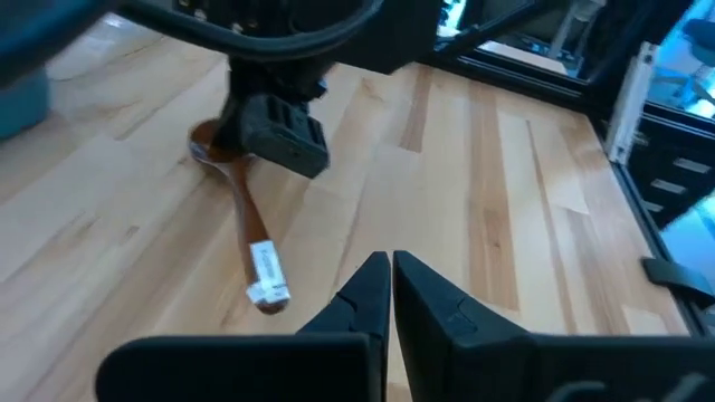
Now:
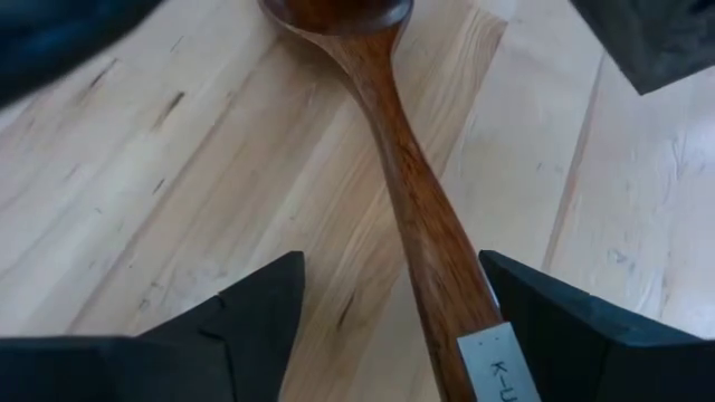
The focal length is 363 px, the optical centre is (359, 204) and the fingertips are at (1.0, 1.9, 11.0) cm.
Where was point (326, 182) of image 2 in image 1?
[216, 258]
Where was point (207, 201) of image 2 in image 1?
[149, 275]
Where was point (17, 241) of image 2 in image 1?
[43, 302]
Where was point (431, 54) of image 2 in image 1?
[275, 190]
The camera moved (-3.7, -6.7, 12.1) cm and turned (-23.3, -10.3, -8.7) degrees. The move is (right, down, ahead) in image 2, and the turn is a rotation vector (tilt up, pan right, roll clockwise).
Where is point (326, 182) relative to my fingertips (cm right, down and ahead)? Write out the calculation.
Match in image 1: (216, 258)
Lens distortion: small
Without the rotation = (216, 258) rotated by (23.3, 10.3, 8.7) degrees = (289, 92)
Parallax in y = 92 - 182 = -90 px
Pixels from centre = 92 - 204 = -112 px
Depth = (focal length * move down - pixels from centre * move ahead) / parallax = (363 * (-6.7) - (-112) * 12.1) / (-90) = (-2432.1 - (-1355.2)) / (-90) = -1076.9 / (-90) = 12.0 cm
Right of the camera = (x - centre x) * depth / focal length = (326 - 359) * 12.0 / 363 = -1.1 cm
Down from the camera = (y - centre y) * depth / focal length = (182 - 204) * 12.0 / 363 = -0.7 cm
Offset = (right, down, depth) - fingertips = (-1.1, -0.7, 12.0) - (1.0, 1.9, 11.0) = (-2.1, -2.6, 1.0) cm
Between the fingers? no
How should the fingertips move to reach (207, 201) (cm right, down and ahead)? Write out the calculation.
Match in image 1: (149, 275)
Lens distortion: small
Without the rotation = (149, 275) rotated by (23.3, 10.3, 8.7) degrees = (229, 100)
Parallax in y = 100 - 201 = -101 px
Pixels from centre = 100 - 204 = -104 px
Depth = (focal length * move down - pixels from centre * move ahead) / parallax = (363 * (-6.7) - (-104) * 12.1) / (-101) = (-2432.1 - (-1258.4)) / (-101) = -1173.7 / (-101) = 11.6 cm
Right of the camera = (x - centre x) * depth / focal length = (207 - 359) * 11.6 / 363 = -4.9 cm
Down from the camera = (y - centre y) * depth / focal length = (201 - 204) * 11.6 / 363 = -0.1 cm
Offset = (right, down, depth) - fingertips = (-4.9, -0.1, 11.6) - (1.0, 1.9, 11.0) = (-5.9, -2.0, 0.6) cm
Between the fingers? no
